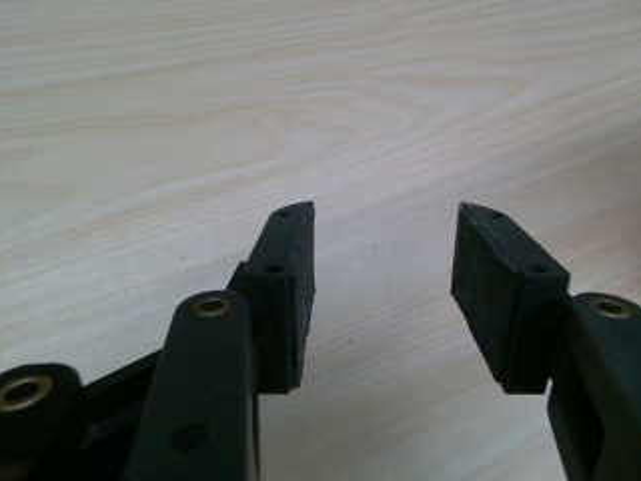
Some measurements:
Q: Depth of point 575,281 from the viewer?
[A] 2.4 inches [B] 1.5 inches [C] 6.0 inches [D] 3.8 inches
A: [C] 6.0 inches
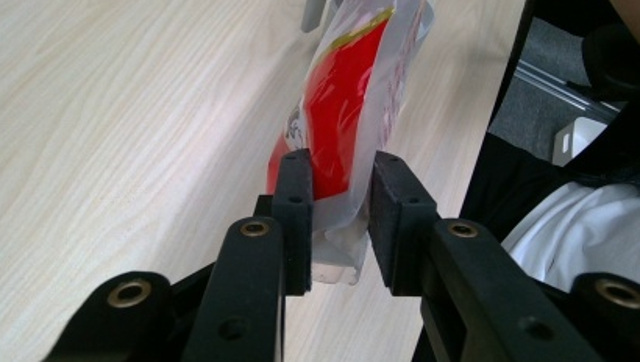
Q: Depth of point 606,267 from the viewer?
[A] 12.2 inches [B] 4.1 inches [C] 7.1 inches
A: [A] 12.2 inches
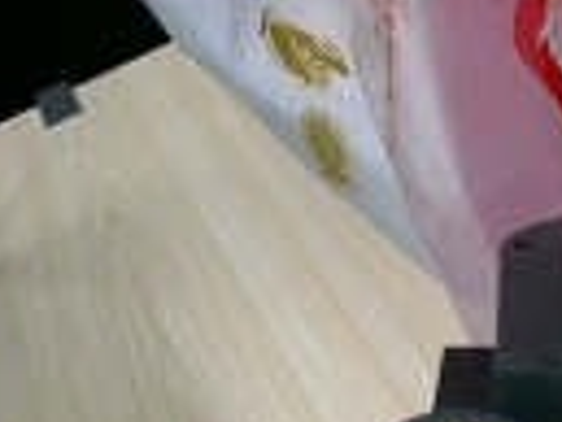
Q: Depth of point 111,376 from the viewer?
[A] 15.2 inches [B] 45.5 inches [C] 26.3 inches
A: [A] 15.2 inches
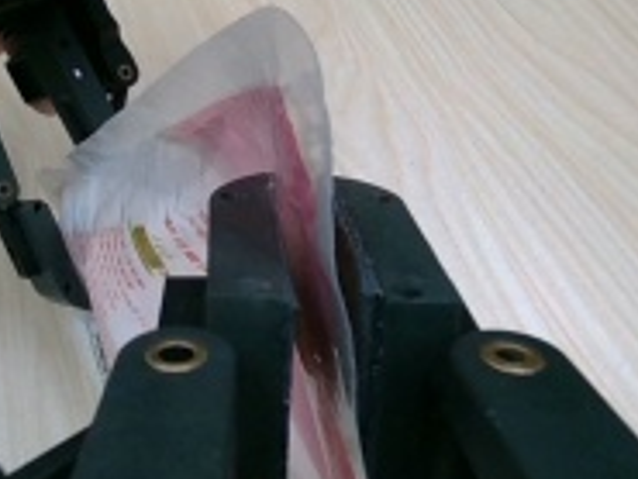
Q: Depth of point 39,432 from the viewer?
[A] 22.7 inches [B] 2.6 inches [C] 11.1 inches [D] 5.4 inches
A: [C] 11.1 inches
